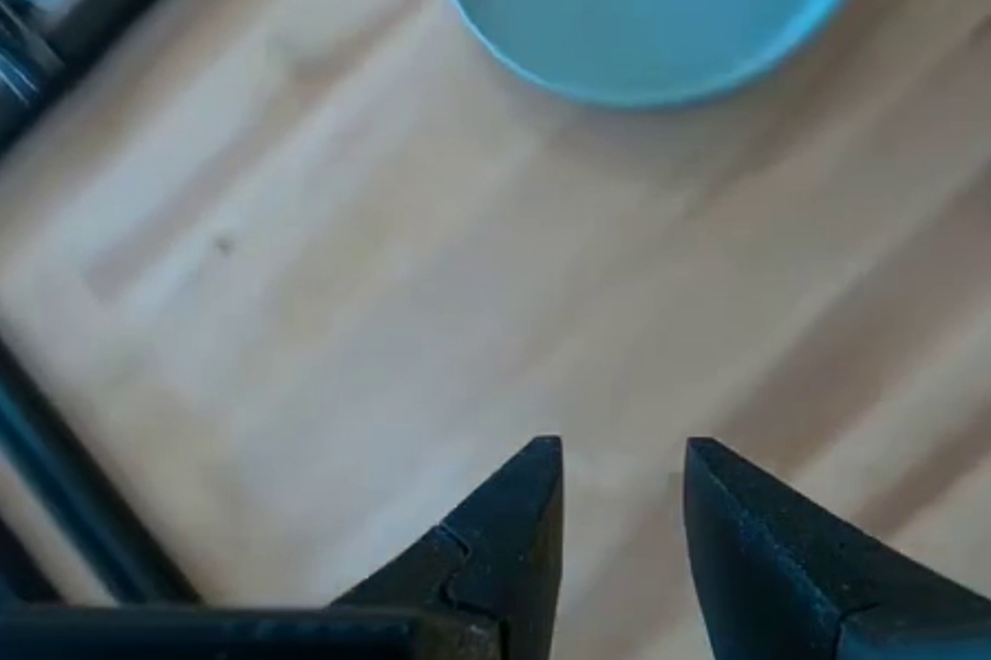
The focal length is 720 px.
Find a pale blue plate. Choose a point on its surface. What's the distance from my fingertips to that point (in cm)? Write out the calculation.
Where the fingertips would meet: pixel (633, 470), depth ≈ 11.0 cm
Pale blue plate: pixel (634, 23), depth ≈ 31.5 cm
Forward = object depth − fingertip depth = 31.5 − 11.0 = 20.5 cm
Right of the fingertips ≈ 2.0 cm
Down from the fingertips ≈ -16.2 cm
Distance = √(forward² + right² + down²) = √(20.5² + 2.0² + (-16.2)²) = 26.2 cm
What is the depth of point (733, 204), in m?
0.31
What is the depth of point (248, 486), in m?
0.33
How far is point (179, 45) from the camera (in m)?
0.34
